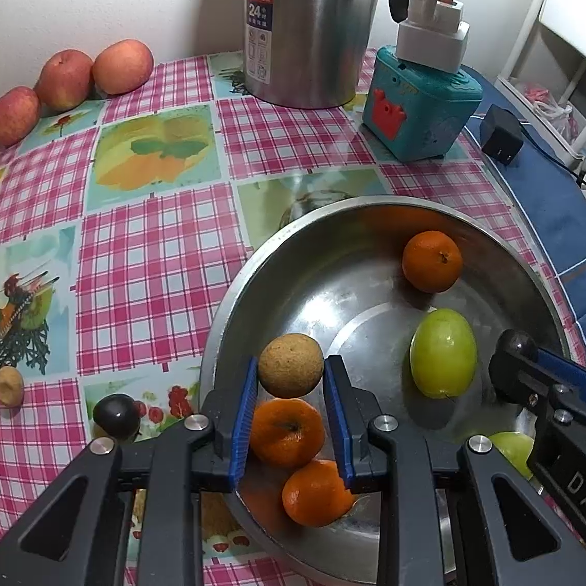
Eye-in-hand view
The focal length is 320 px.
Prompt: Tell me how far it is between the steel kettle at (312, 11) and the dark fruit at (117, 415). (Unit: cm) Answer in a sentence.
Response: The distance of the steel kettle from the dark fruit at (117, 415) is about 31.6 cm.

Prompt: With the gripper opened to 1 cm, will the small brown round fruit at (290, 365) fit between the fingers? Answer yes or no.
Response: No.

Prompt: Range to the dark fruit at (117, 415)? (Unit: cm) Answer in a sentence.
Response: From where the picture was taken, the dark fruit at (117, 415) is about 13.6 cm away.

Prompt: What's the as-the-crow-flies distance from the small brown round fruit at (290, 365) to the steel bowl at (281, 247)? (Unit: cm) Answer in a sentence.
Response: As the crow flies, the small brown round fruit at (290, 365) to the steel bowl is 7.5 cm.

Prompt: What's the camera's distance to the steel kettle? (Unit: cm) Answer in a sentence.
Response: The distance between the lens and the steel kettle is 19.0 cm.

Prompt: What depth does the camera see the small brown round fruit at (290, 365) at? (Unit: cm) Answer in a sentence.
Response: The distance between the lens and the small brown round fruit at (290, 365) is 11.1 cm.

